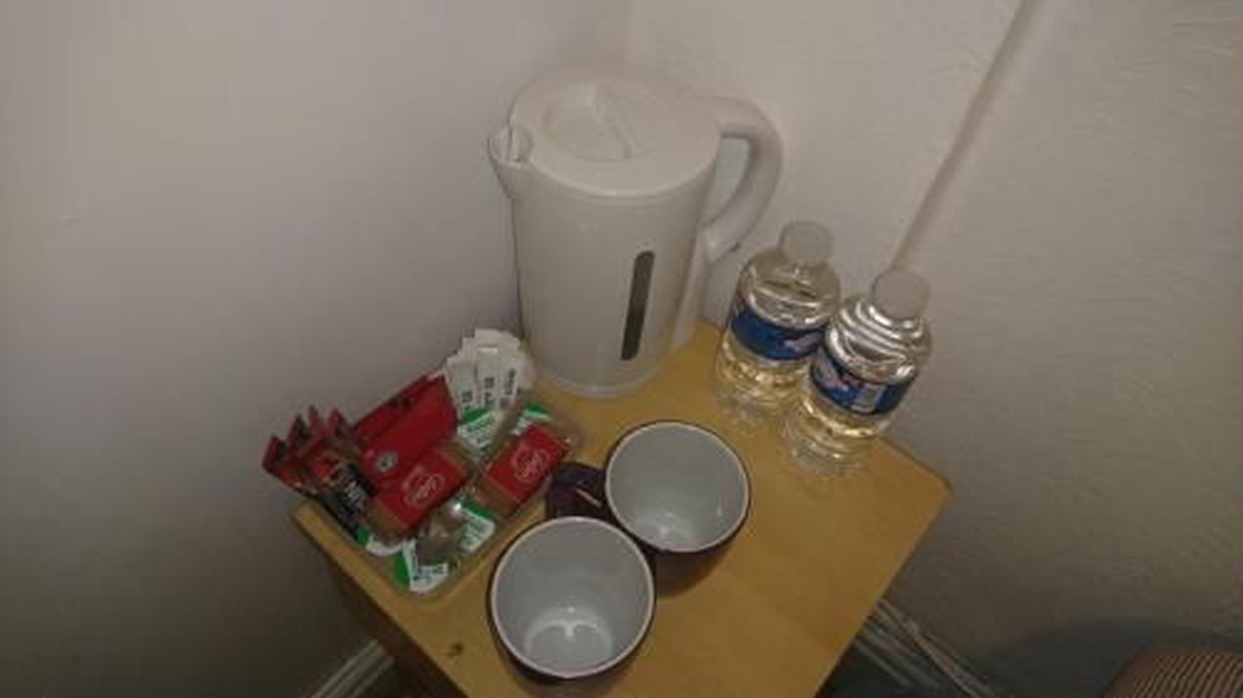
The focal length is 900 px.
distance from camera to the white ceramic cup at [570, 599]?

Around 0.542 metres.

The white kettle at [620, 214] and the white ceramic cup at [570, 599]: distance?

Around 0.231 metres.

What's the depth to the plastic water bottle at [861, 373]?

Around 0.541 metres.

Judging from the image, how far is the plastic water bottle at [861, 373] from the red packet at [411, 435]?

Around 0.275 metres.

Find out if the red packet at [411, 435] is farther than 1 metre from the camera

Nope.

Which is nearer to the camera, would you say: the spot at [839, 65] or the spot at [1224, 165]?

The spot at [1224, 165].

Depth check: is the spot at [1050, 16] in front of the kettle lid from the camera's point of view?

Yep.

